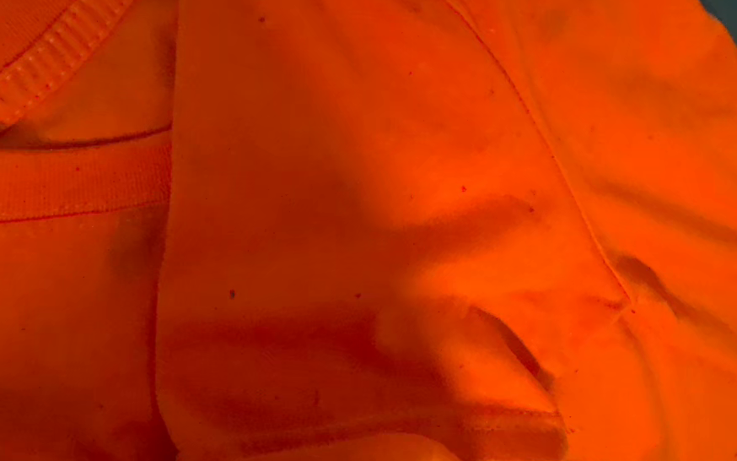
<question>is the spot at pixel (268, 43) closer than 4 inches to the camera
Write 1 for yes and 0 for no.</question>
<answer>0</answer>
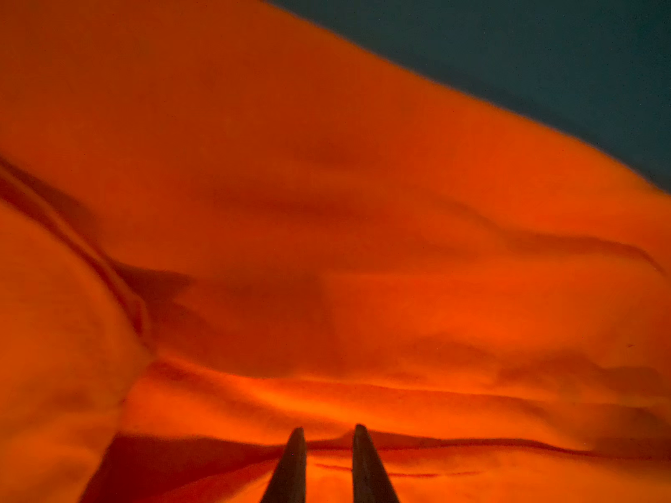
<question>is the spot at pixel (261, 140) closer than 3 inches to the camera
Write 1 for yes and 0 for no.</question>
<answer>0</answer>
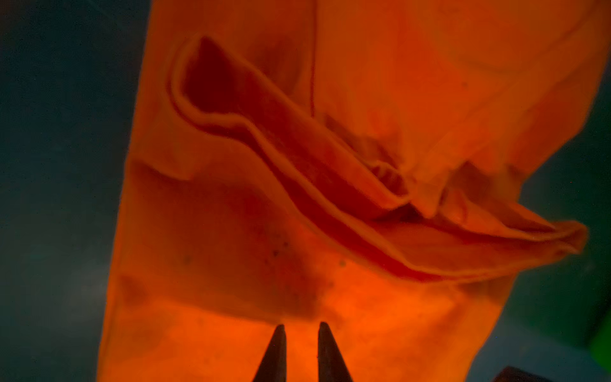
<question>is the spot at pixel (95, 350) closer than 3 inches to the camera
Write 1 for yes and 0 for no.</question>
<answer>0</answer>
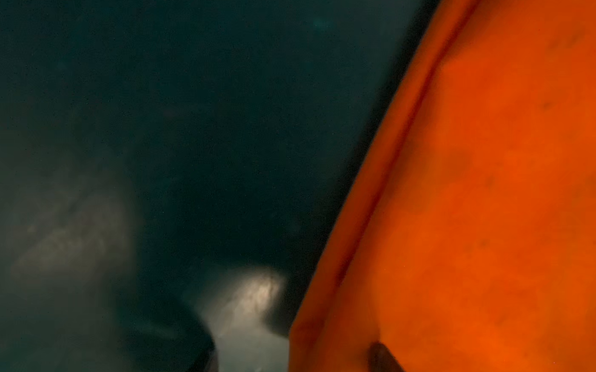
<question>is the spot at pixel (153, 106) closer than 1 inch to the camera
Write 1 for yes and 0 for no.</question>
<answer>0</answer>
